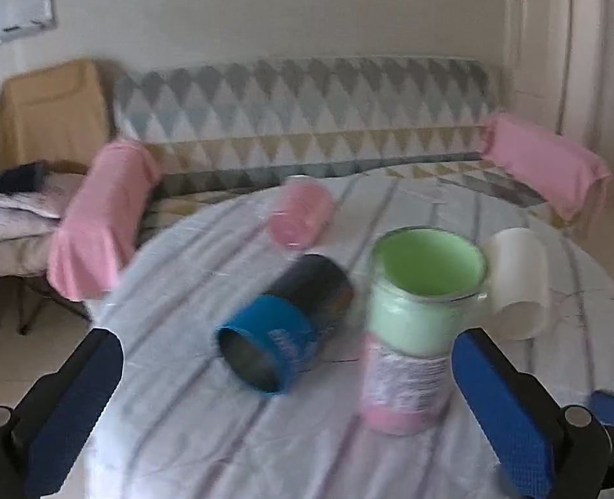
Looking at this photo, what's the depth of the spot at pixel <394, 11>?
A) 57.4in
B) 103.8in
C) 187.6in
A
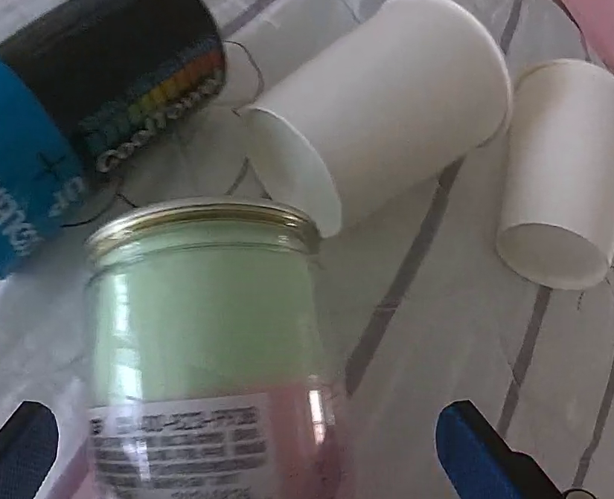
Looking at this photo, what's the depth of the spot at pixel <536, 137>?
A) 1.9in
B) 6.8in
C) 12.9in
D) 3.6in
B
